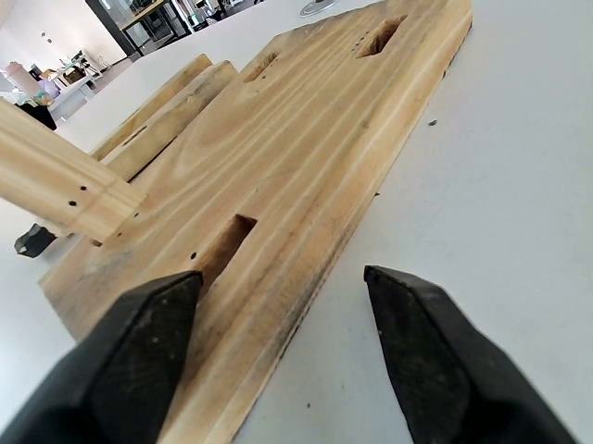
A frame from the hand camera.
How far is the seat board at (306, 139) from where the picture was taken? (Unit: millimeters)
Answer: Roughly 138 mm
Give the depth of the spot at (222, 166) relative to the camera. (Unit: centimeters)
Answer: Roughly 16.4 cm
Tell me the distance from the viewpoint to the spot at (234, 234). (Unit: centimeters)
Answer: Roughly 12.4 cm
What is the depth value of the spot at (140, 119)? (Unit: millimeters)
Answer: Roughly 282 mm
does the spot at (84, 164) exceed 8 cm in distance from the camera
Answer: Yep
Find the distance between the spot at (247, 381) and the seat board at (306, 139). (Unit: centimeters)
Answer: Roughly 11.0 cm
